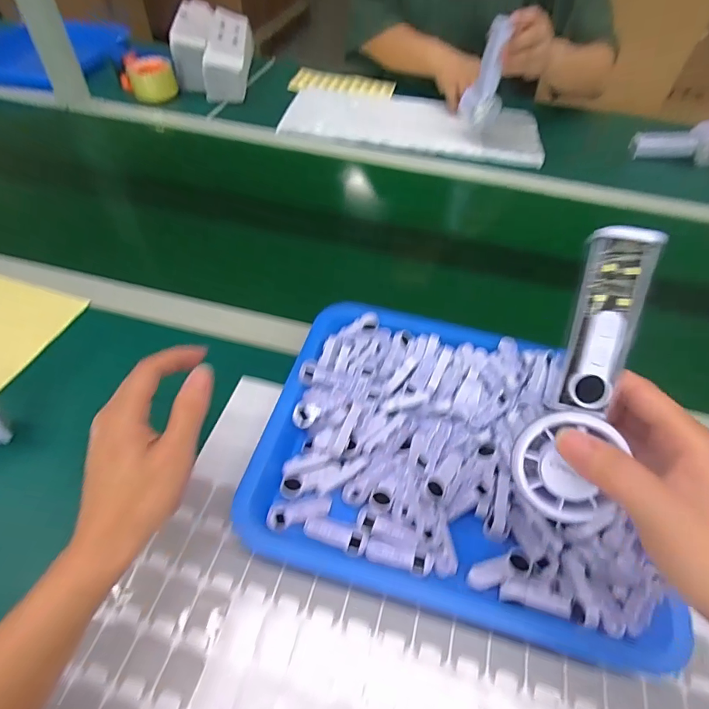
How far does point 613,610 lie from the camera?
1.040ft

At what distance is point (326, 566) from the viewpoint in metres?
0.337

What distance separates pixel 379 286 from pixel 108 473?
3.167 feet

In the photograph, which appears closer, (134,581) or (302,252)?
(134,581)

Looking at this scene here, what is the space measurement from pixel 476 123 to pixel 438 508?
698mm

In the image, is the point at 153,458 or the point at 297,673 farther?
the point at 297,673

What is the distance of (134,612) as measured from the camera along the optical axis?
31.3 cm

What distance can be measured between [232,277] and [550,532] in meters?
0.794

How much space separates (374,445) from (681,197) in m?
0.839

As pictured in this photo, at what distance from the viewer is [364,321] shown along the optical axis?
17.86 inches

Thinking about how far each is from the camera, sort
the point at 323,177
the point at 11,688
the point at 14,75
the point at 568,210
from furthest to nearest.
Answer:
the point at 14,75 → the point at 323,177 → the point at 568,210 → the point at 11,688

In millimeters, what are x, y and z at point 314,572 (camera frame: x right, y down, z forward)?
(-31, 167, 335)

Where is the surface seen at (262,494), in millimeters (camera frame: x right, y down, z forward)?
(-74, 112, 351)

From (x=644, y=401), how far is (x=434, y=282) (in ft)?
3.264

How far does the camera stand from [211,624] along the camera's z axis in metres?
0.311

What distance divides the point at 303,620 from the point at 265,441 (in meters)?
0.135

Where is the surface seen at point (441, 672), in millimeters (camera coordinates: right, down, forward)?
(59, 217, 299)

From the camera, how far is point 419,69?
89.5 cm

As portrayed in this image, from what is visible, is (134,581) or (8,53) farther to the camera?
(8,53)

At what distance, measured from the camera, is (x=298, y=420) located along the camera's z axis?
389 millimetres

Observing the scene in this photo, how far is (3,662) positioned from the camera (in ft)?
0.715

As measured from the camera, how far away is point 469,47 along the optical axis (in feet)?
2.910

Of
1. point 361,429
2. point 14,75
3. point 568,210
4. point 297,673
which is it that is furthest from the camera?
point 14,75
